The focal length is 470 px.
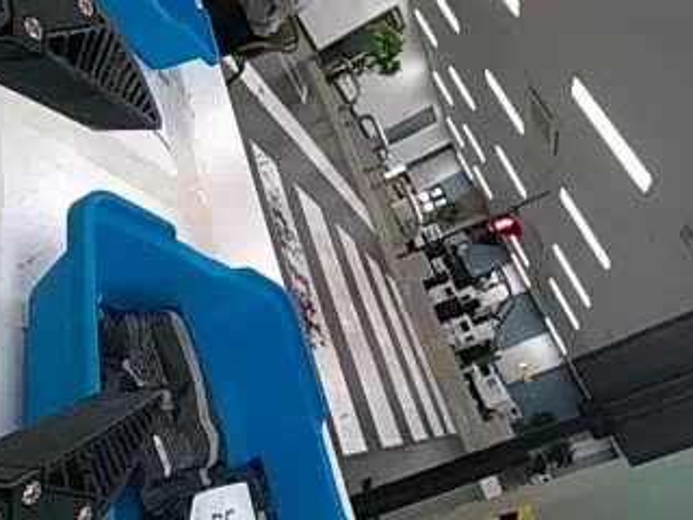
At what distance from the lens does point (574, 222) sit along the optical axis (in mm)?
6660

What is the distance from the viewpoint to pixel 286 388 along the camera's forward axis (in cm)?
39.7

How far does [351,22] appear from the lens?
27.120ft

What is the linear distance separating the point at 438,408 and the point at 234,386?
222.47 inches

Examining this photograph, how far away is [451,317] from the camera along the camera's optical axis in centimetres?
961.2

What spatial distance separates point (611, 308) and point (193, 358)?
25.160 ft

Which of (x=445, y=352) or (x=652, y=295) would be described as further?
(x=445, y=352)

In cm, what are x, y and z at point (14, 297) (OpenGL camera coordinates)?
(-18.8, -2.1, -25.8)

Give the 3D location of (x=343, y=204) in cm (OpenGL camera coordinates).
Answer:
(-4.7, 68.7, -585.6)

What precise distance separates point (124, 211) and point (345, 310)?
356.0cm

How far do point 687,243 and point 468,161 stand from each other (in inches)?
215.12

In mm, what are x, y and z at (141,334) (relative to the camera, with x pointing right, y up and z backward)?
(-127, -47, -288)

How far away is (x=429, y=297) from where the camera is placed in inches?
350.51

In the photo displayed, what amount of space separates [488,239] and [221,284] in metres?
7.005

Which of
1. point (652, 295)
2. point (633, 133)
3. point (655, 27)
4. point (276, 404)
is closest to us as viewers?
point (276, 404)

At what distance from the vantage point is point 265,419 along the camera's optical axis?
15.32 inches

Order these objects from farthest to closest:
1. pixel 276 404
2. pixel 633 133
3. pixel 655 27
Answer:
pixel 633 133
pixel 655 27
pixel 276 404

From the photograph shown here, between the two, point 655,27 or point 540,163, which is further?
point 540,163

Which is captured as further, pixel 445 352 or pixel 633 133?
pixel 445 352

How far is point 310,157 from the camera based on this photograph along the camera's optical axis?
5.371m

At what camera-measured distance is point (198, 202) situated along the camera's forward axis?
526mm

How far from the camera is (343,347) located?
10.954ft

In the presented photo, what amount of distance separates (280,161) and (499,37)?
3770mm
